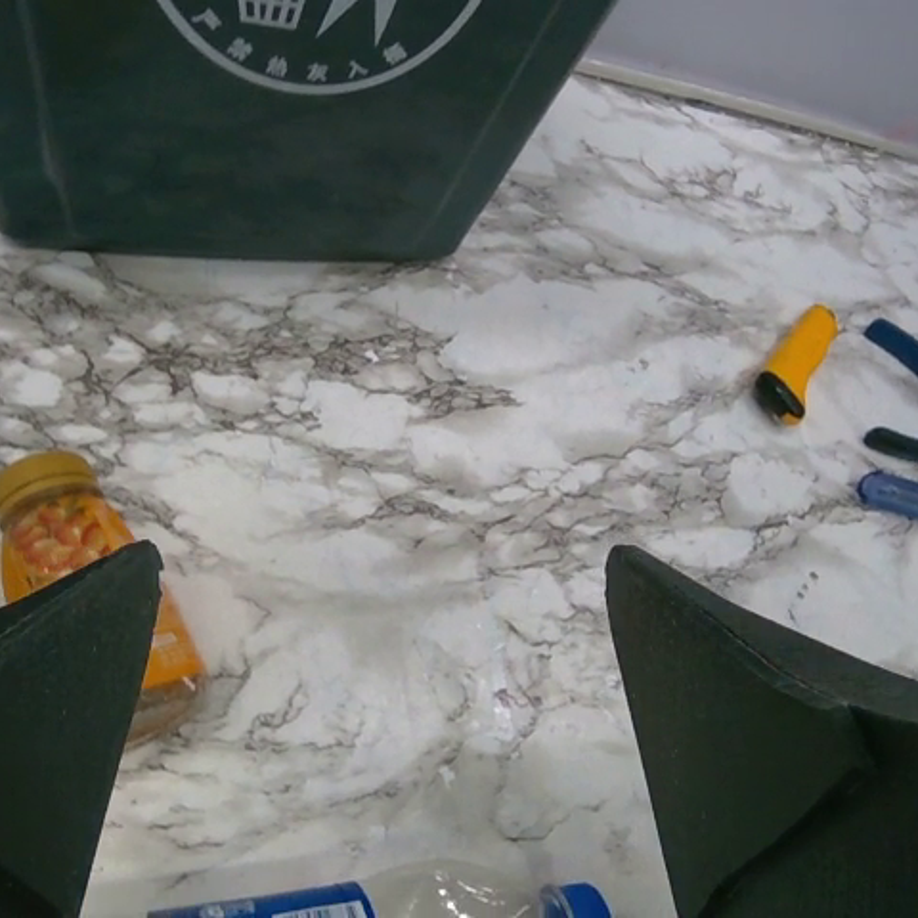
Compute the distance along the gripper's forward axis from the finger tips to the bottle @ (58, 524). Answer: 7.9 cm.
Work out how far left or right the bottle @ (58, 524) is from the claw. Answer: 12.4 cm to the left.
